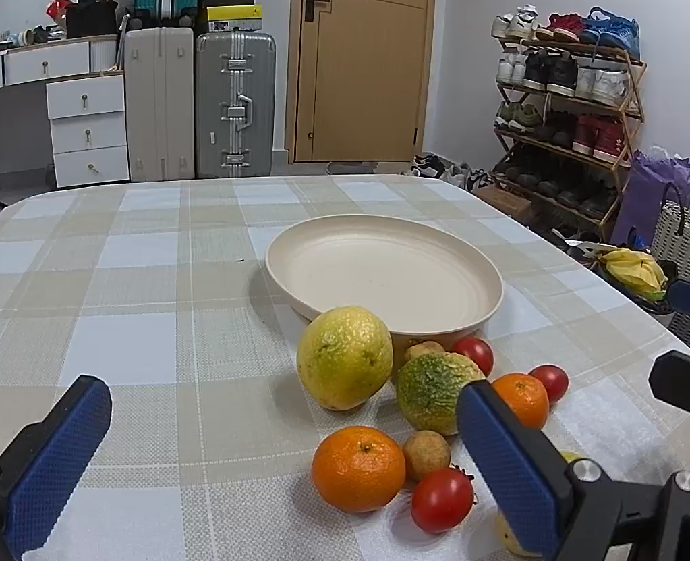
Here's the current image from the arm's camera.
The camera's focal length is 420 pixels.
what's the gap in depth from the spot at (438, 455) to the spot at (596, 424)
approximately 48 mm
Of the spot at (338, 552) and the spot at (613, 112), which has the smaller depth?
the spot at (338, 552)
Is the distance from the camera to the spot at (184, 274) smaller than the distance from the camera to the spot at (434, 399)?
no
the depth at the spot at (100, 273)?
approximately 319 mm
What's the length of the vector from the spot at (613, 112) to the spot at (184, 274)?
approximately 1562 mm
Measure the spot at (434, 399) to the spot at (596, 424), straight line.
approximately 136 mm
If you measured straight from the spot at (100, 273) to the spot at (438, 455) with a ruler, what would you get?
approximately 306 mm
